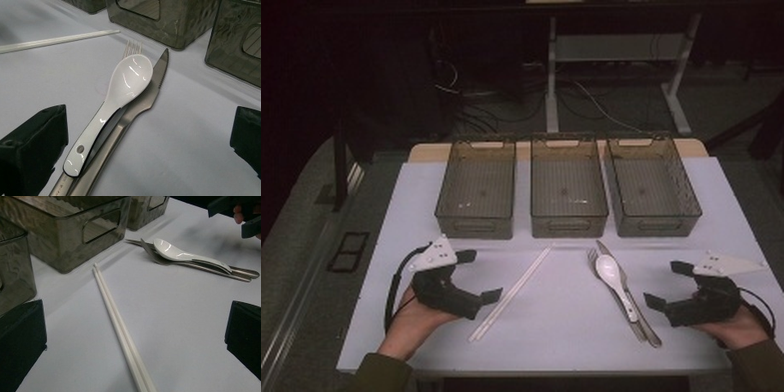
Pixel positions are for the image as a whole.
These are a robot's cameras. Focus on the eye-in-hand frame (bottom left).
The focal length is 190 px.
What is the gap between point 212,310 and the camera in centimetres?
24.9

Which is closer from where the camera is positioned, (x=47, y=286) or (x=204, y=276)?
(x=47, y=286)

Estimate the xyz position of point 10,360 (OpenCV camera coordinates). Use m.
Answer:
(-0.041, 0.023, 0.061)

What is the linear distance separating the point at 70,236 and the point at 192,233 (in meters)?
0.285

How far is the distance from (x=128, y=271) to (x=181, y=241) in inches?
6.25

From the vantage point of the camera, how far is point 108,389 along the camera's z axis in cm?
15.5

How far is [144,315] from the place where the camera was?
0.725ft

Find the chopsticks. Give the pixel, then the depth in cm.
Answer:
[119, 329], 19.9 cm

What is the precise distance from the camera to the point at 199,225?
0.440 m

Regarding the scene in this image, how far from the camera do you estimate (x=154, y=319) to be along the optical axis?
0.719 feet

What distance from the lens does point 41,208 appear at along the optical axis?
36.9cm

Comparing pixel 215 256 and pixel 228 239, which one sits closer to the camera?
pixel 215 256

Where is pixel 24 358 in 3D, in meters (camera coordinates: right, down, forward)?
(-0.041, 0.025, 0.068)

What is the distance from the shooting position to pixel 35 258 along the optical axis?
0.254 meters

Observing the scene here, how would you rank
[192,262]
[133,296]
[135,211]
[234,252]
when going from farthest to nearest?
[234,252] > [135,211] > [192,262] > [133,296]

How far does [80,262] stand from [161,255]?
0.127 metres

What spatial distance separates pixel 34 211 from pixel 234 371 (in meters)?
0.273

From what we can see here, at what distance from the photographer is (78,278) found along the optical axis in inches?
9.54
